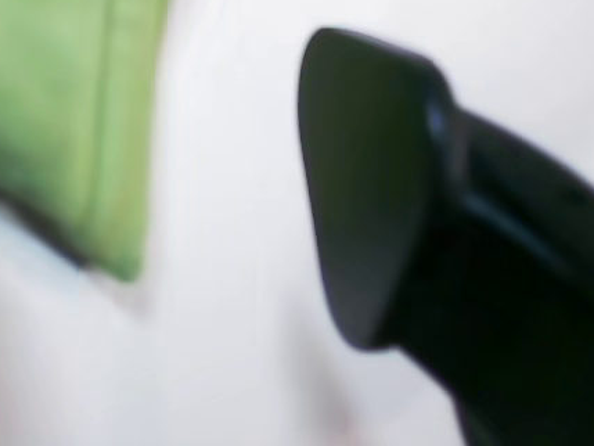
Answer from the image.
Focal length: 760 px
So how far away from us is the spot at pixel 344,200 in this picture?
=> about 9.4 cm
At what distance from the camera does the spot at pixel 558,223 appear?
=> about 7.4 cm
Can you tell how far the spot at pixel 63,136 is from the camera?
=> about 16.5 cm
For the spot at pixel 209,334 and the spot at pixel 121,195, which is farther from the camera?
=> the spot at pixel 209,334
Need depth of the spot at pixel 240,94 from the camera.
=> about 20.1 cm
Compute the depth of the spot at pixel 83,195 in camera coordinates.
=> about 17.0 cm
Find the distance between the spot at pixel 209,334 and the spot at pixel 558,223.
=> about 14.6 cm
